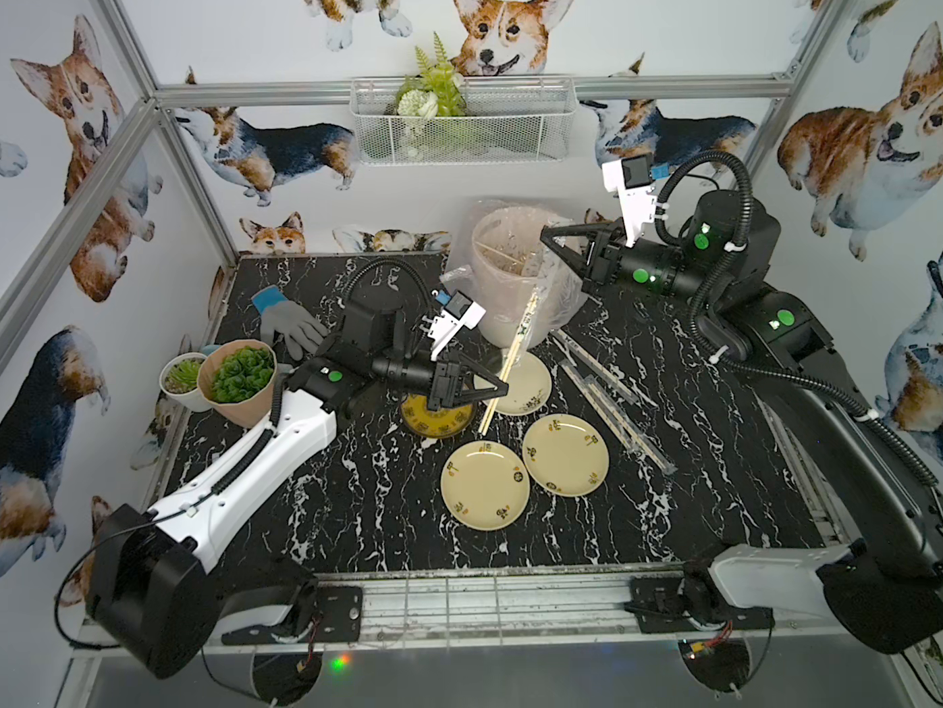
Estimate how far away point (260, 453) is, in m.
0.481
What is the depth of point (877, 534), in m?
0.417
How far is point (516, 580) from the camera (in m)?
0.796
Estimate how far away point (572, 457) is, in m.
0.909
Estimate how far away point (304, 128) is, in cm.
102.6
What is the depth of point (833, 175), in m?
0.894
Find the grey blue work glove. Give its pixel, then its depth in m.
(277, 315), 1.137 m
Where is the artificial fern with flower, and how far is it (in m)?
(433, 111), 0.831 m
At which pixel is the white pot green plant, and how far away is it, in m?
(179, 374), 0.895 m
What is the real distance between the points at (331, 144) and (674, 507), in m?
0.947
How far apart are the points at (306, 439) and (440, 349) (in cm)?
19.2
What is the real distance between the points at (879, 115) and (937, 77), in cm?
9.6
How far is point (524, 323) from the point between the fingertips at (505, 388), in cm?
8.9
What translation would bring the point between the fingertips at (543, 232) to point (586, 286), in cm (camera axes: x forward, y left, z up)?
-5.7, -3.6, -6.6
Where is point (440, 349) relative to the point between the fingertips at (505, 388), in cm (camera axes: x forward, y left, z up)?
-3.0, 8.4, 5.4
